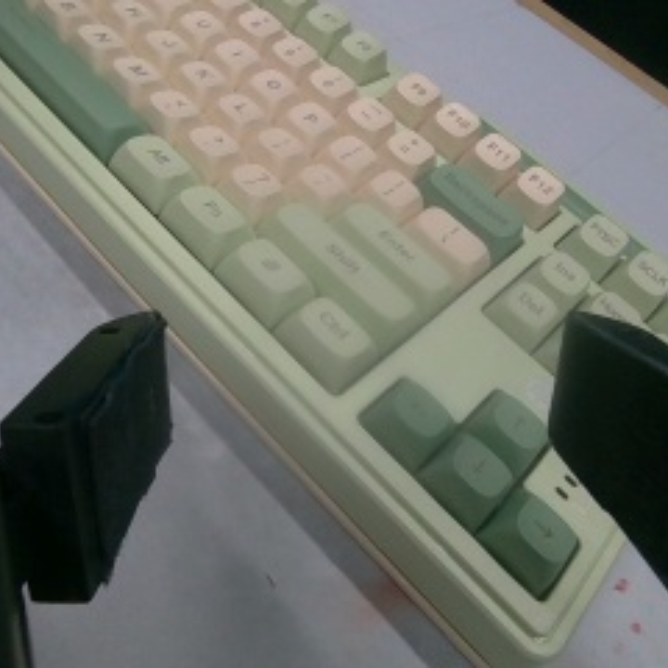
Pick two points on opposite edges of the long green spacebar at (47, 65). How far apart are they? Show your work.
True size ~ 1.7 cm
Edges: (27, 86), (67, 47)
Apparent size = sqrt((67 - 27)**2 + (86 - 47)**2) = 56 px
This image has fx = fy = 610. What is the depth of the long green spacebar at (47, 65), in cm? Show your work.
Distance from the camera = focal length * true size / apparent size = 610 * 1.7 / 56 = 18.5 cm
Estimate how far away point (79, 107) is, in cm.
17.4
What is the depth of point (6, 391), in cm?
14.6
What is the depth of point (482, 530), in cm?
13.9
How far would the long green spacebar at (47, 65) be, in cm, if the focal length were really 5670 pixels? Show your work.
Distance from the camera = focal length * true size / apparent size = 5670 * 1.7 / 56 = 172.1 cm
